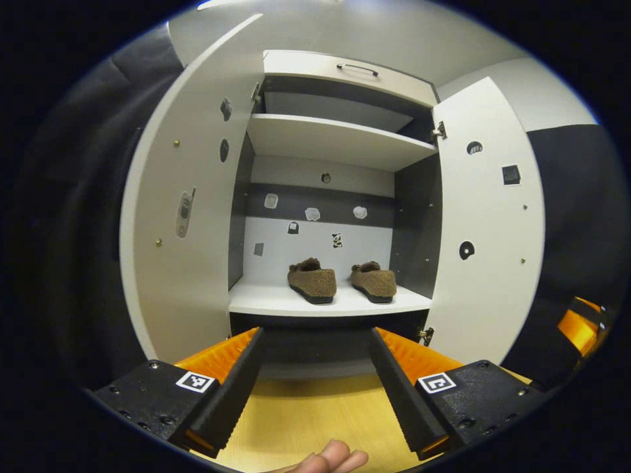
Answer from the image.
The distance from the camera to the spot at (x=251, y=182) is 61.5 centimetres.
The distance from the camera to the spot at (x=219, y=240) is 30.4 centimetres.
The distance from the camera to the spot at (x=219, y=213) is 29.0 centimetres.
The distance from the camera to the spot at (x=434, y=205) is 46.8 centimetres.
The distance from the camera to the spot at (x=459, y=343) is 29.4 centimetres.
